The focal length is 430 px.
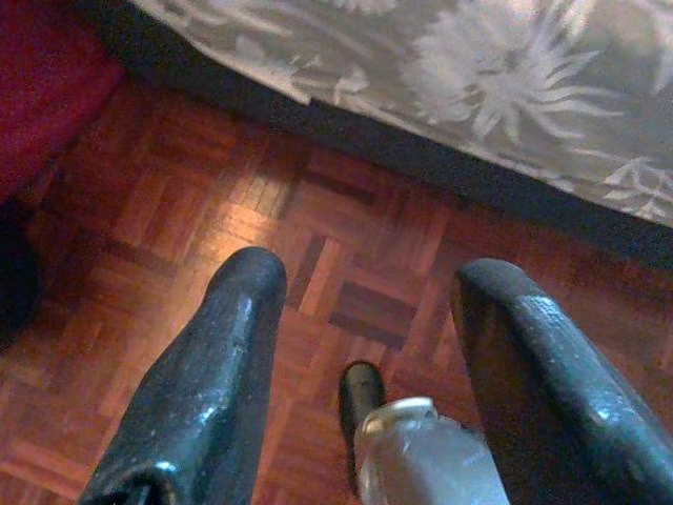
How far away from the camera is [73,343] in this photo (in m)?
0.66

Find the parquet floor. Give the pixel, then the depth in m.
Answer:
(347,274), 0.676 m

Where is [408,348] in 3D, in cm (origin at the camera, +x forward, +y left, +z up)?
(66.7, -10.8, -14.8)

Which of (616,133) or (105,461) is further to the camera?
(616,133)

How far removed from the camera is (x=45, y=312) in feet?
2.18

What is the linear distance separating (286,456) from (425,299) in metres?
0.32

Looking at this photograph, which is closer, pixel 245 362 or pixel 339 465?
pixel 245 362

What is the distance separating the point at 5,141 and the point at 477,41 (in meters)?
0.65

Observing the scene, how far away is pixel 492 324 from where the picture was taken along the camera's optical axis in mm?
80

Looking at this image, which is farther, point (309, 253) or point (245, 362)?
point (309, 253)

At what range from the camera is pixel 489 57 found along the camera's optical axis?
35.7cm

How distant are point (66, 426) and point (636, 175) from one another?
0.83 meters

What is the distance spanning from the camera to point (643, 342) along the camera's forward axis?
677mm

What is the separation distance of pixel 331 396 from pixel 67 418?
40.8 centimetres

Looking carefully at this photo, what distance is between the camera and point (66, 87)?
2.075ft

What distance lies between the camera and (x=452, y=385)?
0.66m

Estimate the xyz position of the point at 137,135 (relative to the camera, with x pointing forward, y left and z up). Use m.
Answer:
(0.692, 0.333, 0.197)

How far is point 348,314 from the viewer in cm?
67.0
